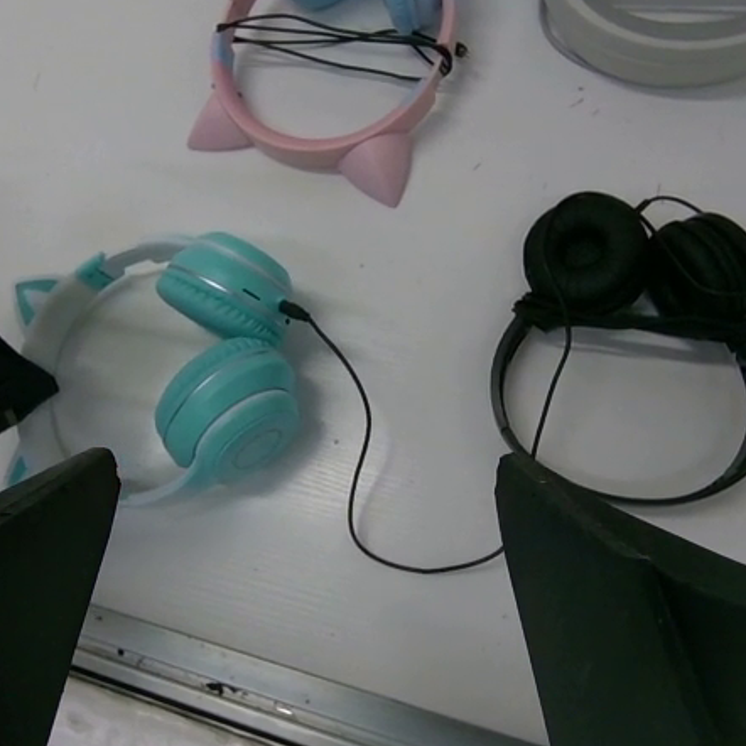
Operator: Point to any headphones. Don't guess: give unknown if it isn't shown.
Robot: column 225, row 362
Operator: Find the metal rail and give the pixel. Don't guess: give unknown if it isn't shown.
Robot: column 333, row 708
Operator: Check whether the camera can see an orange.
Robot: no
